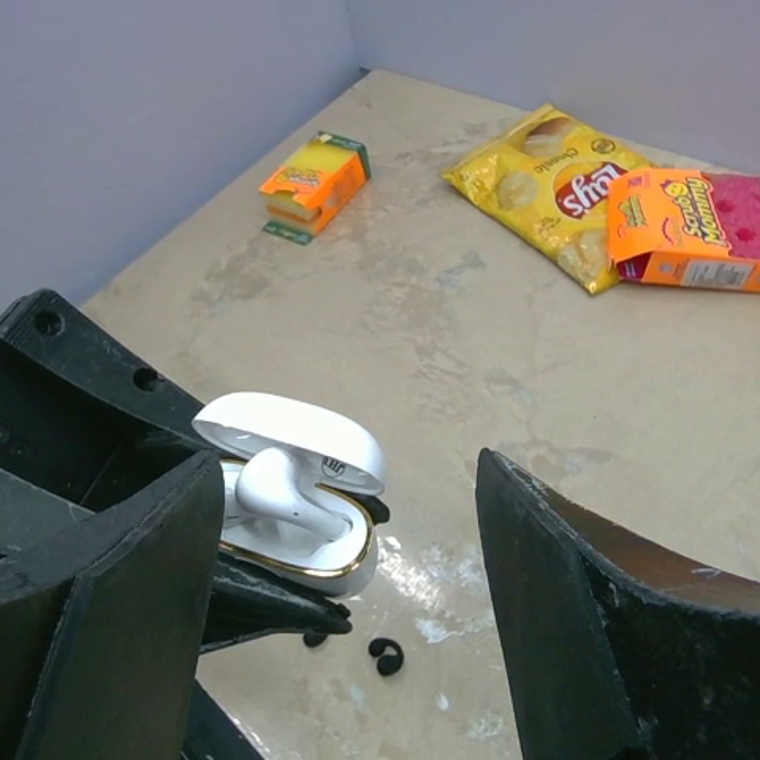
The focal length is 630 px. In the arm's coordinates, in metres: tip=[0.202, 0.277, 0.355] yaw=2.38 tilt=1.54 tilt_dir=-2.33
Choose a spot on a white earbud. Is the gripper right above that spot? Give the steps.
White earbud: at (273, 482)
Where the gripper would land: (348, 464)
Gap right in the image ≈ -0.018 m
Gap up in the image ≈ -0.005 m
Image right, in the arm's axes = (cos(yaw), sin(yaw)) = (cos(2.38), sin(2.38)) = (-0.724, 0.690)
Image up, in the arm's axes = (-sin(yaw), cos(yaw)) = (-0.690, -0.724)
Move = gap right × image right + gap up × image up = -0.018 × (-0.724, 0.690) + (-0.005) × (-0.690, -0.724) = (0.016, -0.009) m
New position = tip + move = (0.202, 0.277) + (0.016, -0.009) = (0.218, 0.268) m
Distance to move = √(0.016² + (-0.009)²) = 0.018 m
Lined up (within 0.02 m)? 0.018 < 0.02, so yes
